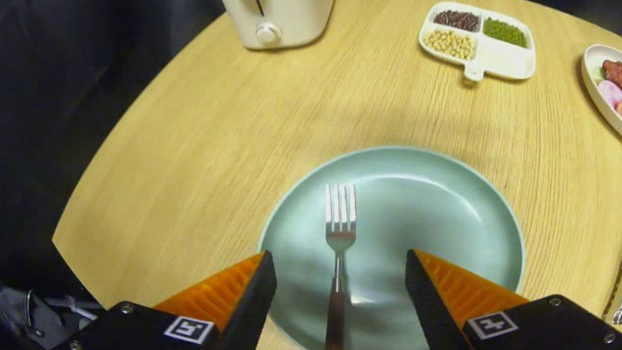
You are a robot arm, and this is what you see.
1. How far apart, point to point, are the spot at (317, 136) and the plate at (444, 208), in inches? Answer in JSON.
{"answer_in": 6.0}
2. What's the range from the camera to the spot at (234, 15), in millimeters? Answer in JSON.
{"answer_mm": 309}
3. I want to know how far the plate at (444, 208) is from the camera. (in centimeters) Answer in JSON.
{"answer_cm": 22.2}
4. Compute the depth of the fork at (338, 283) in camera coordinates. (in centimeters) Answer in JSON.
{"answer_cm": 19.6}
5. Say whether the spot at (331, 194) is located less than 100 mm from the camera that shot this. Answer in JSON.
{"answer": false}
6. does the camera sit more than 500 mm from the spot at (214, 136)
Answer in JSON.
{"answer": false}
